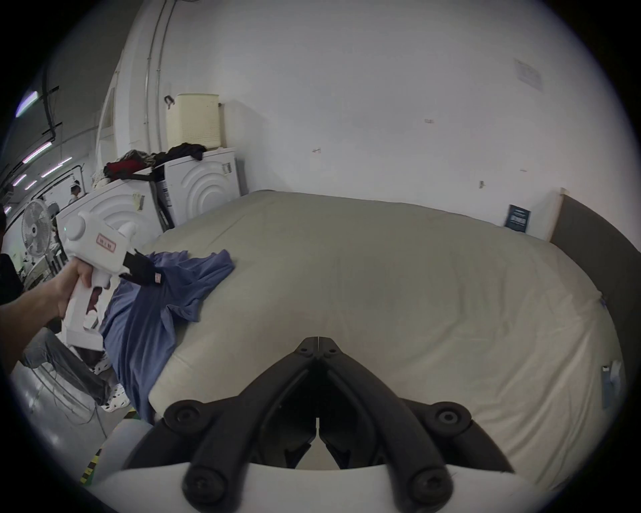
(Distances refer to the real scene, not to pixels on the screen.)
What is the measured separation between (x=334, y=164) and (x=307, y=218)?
546 mm

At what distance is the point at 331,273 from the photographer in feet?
1.400

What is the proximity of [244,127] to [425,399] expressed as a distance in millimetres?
1686

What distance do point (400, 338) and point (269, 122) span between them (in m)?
1.406

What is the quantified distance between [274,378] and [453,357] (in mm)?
301

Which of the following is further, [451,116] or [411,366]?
[451,116]

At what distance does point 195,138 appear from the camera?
3.206ft

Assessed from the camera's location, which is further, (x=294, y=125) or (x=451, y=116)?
(x=294, y=125)

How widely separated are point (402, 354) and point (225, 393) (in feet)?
0.871

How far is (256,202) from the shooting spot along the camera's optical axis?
969mm

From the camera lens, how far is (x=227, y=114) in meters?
1.140

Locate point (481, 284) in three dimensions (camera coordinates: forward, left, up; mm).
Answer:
(354, -395, -67)

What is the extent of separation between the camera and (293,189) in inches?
49.59

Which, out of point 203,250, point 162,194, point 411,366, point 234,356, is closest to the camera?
point 411,366

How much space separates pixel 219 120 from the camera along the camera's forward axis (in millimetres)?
1093

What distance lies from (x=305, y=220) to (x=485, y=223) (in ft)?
2.910

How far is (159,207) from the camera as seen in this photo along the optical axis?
775 mm

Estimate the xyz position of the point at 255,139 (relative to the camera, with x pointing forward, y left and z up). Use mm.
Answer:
(1172, 475, 860)

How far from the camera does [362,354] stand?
257mm

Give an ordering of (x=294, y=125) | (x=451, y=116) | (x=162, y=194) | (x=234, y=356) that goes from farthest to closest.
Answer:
(x=294, y=125), (x=162, y=194), (x=451, y=116), (x=234, y=356)

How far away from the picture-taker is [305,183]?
119.6cm

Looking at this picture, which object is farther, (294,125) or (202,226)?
(294,125)

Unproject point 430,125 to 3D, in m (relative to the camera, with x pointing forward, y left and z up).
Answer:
(0.719, -0.569, 0.681)
